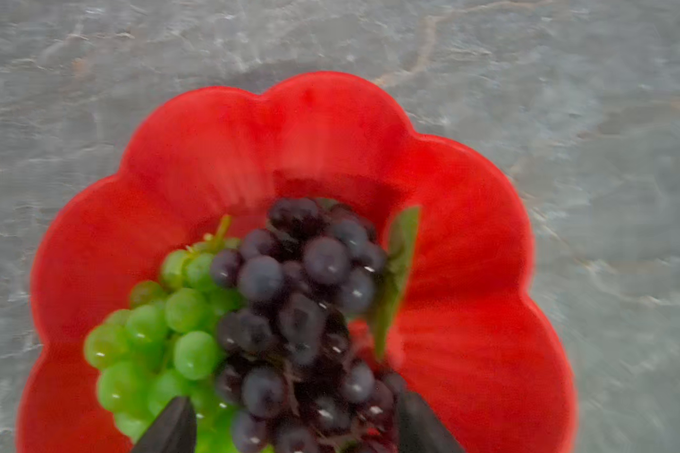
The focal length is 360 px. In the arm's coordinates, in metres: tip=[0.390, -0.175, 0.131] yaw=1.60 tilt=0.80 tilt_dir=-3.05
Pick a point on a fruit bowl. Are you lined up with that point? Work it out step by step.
Fruit bowl: pixel (227, 148)
Spot straight below the gripper: (293, 395)
Gap right in the image ≈ -0.039 m
Gap up in the image ≈ 0.124 m
Image right, in the arm's axes = (cos(yaw), sin(yaw)) = (cos(1.60), sin(1.60)) = (-0.029, 1.000)
Image up, in the arm's axes = (-sin(yaw), cos(yaw)) = (-1.000, -0.029)
Move = gap right * image right + gap up * image up = -0.039 * (-0.029, 1.000) + 0.124 * (-1.000, -0.029) = (-0.123, -0.043) m
Goal = tip + move = (0.390, -0.175) + (-0.123, -0.043) = (0.267, -0.218) m
Distance to move = sqrt((-0.123)^2 + (-0.043)^2) = 0.130 m
Lined up (within 0.02 m)? 0.130 >= 0.02, so no
